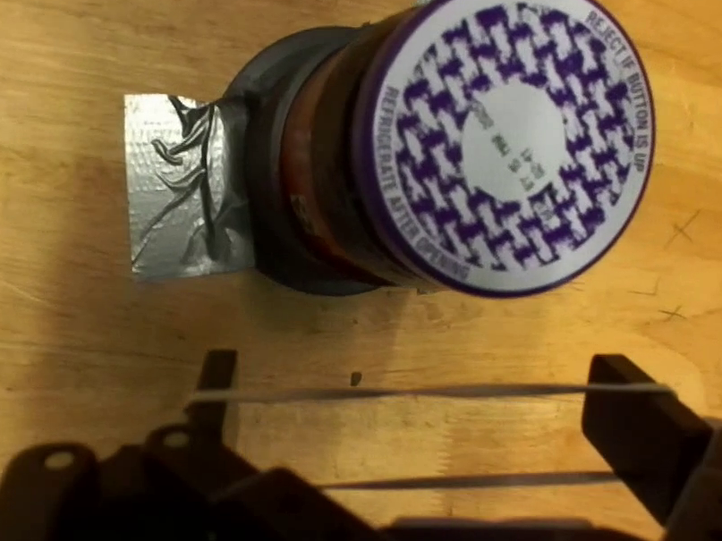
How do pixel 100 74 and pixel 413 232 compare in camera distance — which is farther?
pixel 100 74

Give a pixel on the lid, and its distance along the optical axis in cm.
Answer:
[515, 137], 13.8 cm

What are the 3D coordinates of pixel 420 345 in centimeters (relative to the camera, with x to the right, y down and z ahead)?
(2.5, 3.2, 28.4)

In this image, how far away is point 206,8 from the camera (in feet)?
0.79

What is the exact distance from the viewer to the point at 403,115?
0.427 feet

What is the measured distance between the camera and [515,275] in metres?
0.14

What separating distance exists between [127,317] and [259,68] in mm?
107

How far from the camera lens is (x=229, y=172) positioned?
24.5 centimetres

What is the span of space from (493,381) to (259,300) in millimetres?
111

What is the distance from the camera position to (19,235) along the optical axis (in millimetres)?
230

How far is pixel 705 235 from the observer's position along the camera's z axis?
1.052ft

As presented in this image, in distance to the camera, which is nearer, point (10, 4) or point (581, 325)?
point (10, 4)

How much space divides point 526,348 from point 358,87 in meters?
0.19

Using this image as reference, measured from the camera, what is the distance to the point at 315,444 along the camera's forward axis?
10.81 inches

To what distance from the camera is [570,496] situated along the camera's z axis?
31.6 cm

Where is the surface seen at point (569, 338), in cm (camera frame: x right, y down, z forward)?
(9.2, 3.1, 30.5)

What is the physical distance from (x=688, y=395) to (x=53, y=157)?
0.986 ft

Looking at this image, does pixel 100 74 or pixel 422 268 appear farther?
pixel 100 74
